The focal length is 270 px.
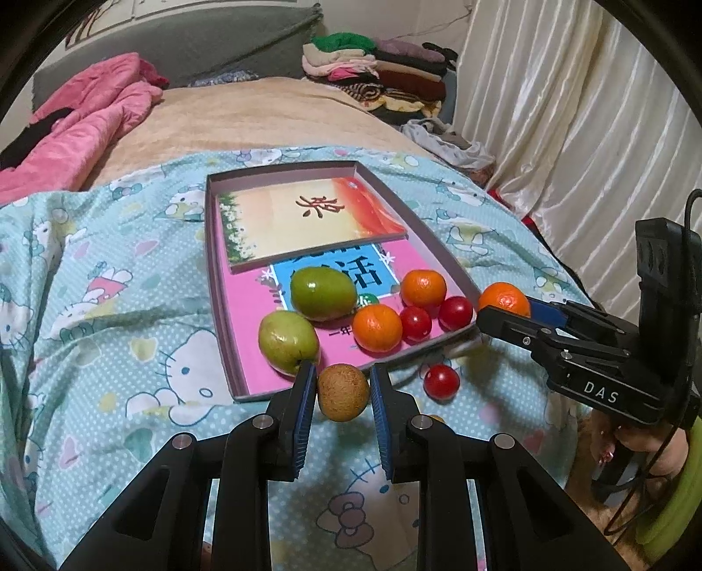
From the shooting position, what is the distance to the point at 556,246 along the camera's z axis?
1127 mm

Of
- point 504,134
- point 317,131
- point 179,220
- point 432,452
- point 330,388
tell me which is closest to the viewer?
point 432,452

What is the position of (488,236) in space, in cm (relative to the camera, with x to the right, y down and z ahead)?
(20.3, -9.1, 34.1)

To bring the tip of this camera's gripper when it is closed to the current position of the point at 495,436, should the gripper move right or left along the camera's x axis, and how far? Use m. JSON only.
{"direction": "right", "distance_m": 0.047}

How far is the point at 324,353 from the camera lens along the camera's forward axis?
0.676 ft

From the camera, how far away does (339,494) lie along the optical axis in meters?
0.15

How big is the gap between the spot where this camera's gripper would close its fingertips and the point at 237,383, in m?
0.09

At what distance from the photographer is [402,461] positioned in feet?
0.22

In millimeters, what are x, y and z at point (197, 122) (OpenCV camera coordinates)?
(-403, -486, 537)

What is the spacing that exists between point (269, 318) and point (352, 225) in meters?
0.17

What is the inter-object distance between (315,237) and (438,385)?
0.611 ft

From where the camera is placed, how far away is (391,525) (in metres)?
0.14

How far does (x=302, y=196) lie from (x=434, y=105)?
67.08 inches

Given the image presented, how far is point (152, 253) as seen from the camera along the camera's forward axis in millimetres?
228

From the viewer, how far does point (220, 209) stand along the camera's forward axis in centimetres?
28.3

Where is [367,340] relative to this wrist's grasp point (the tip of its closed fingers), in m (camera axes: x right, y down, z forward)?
(0.016, -0.006, 0.066)

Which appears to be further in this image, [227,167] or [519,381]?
[227,167]

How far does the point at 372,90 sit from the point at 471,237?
1.41 m

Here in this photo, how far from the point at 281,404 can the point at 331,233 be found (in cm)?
22.3

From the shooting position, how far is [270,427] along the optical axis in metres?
0.07

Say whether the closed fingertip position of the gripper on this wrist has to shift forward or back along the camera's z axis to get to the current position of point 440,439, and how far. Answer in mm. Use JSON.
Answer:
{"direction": "back", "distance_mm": 61}

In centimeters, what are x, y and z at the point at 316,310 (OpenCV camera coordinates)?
(-2.2, 0.7, 20.6)

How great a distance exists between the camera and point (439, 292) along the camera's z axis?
22.8 centimetres

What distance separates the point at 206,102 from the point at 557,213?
1.74 meters

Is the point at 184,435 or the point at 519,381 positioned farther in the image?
the point at 519,381

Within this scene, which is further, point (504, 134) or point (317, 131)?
point (504, 134)

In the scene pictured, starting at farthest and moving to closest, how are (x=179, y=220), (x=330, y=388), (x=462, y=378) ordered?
(x=179, y=220) > (x=462, y=378) > (x=330, y=388)
